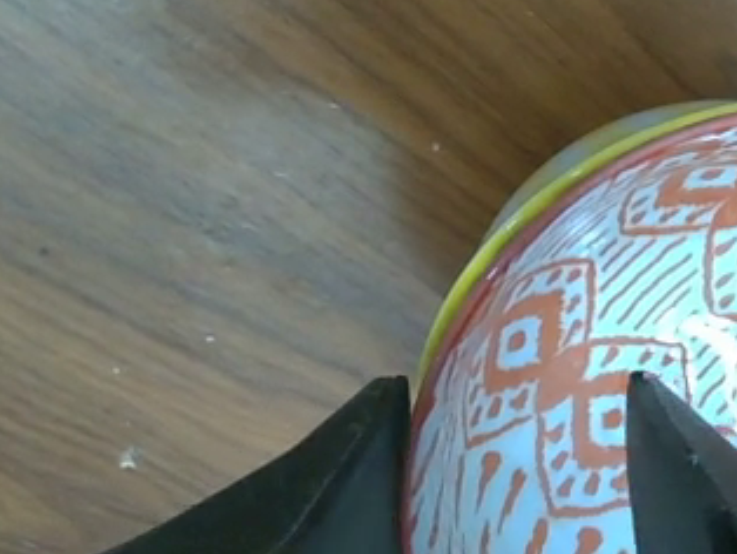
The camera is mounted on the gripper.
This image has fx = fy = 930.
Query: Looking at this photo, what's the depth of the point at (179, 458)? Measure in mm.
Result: about 242 mm
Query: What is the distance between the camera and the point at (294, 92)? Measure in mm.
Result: about 190 mm
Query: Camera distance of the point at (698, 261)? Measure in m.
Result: about 0.169 m
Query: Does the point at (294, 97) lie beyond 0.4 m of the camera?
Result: no
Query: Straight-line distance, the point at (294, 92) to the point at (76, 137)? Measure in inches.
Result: about 1.7 in
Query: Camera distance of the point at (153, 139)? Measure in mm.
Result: about 194 mm
